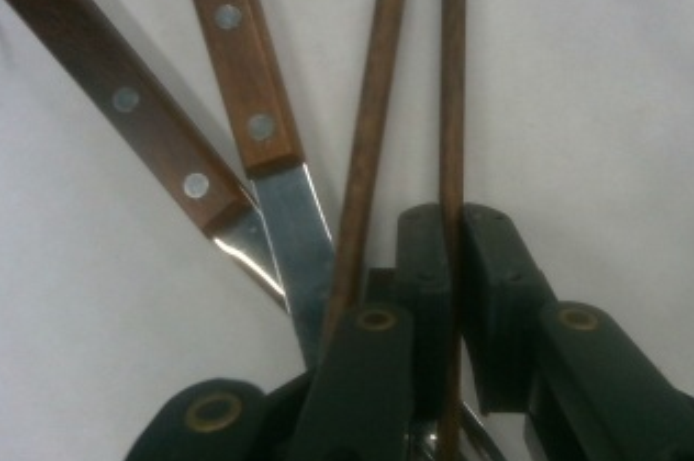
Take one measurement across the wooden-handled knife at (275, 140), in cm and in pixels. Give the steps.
True span ≈ 1.3 cm
Edge pixels: (240, 151), (297, 134)
Span in pixels = √((297 − 240)² + (151 − 134)²) = 59 px
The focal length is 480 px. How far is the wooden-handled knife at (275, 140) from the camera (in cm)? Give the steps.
Distance from the camera = focal length × true span ÷ span in pixels = 480 × 1.3 ÷ 59 = 10.6 cm
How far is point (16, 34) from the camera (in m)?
0.123
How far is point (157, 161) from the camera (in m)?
0.108
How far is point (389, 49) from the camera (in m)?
0.113
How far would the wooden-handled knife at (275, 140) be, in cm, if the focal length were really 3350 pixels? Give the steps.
Distance from the camera = focal length × true span ÷ span in pixels = 3350 × 1.3 ÷ 59 = 73.8 cm
